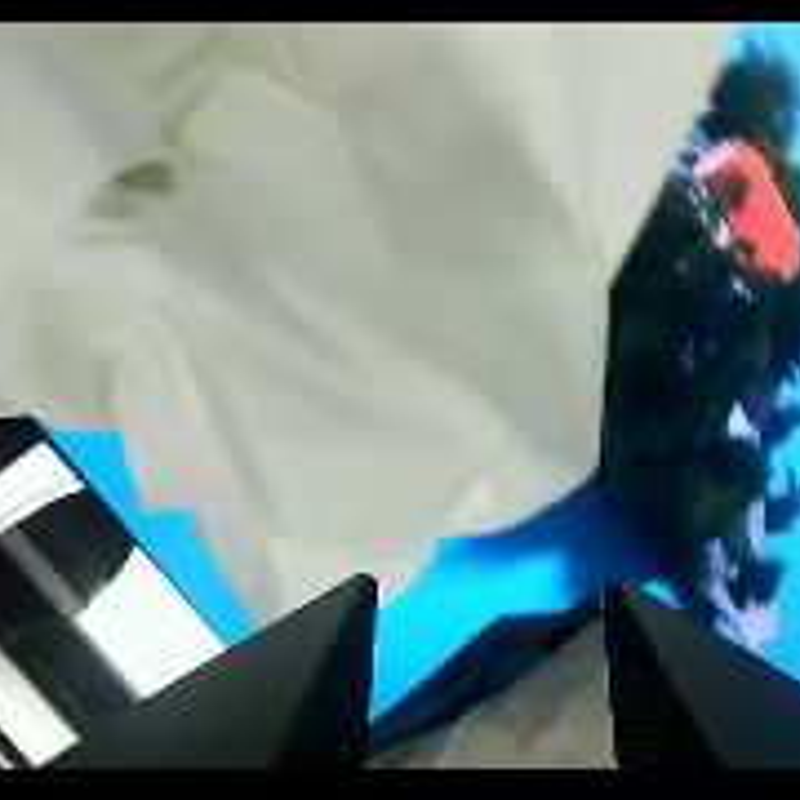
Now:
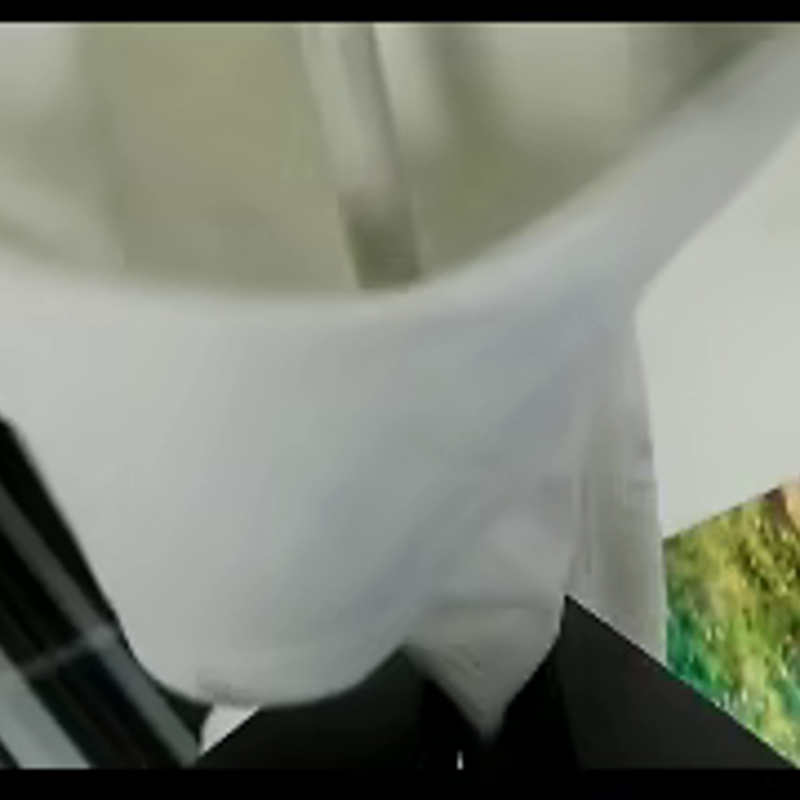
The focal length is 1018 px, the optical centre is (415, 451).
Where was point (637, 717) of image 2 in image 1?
on the gripper
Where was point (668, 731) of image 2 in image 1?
on the gripper
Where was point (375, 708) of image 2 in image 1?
on the gripper
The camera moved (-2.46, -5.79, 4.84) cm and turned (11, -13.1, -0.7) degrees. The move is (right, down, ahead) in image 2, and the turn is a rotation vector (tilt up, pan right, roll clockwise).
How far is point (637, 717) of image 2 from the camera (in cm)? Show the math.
Match in image 1: it moves with the camera, so can't triangulate
Depth by eye ≈ 11.8 cm
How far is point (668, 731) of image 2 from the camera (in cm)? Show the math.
Match in image 1: it moves with the camera, so can't triangulate
Depth by eye ≈ 11.3 cm
